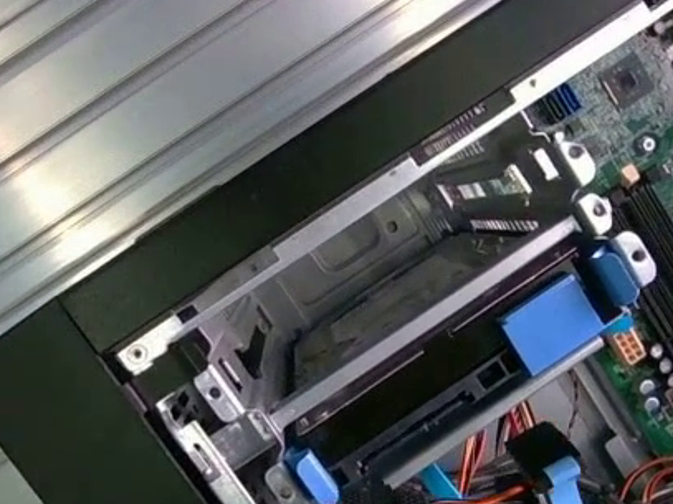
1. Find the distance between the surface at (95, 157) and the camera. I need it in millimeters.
335 mm
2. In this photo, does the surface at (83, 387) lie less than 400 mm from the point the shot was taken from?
yep
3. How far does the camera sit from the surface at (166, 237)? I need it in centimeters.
16.6 cm
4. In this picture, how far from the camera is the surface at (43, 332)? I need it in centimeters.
16.6 cm
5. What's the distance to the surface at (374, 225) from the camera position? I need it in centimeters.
33.9 cm
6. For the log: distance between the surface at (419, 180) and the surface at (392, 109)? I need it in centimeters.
17.2 cm
